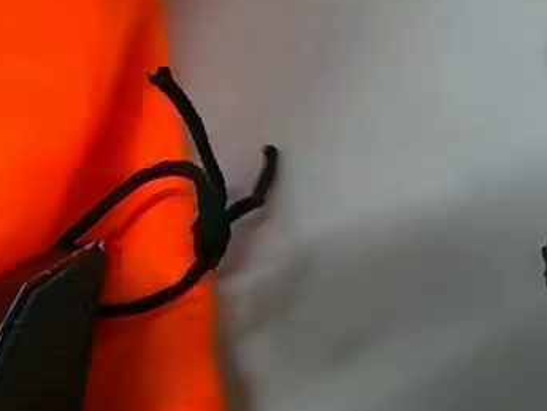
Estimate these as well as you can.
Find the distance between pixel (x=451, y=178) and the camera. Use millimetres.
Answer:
122
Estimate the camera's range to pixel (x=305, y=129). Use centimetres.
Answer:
13.3
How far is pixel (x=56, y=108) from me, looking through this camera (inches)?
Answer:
4.1
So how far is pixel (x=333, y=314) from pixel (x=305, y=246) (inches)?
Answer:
0.5
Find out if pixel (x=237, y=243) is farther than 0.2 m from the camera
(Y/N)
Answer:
N
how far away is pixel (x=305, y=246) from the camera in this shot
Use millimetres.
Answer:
116
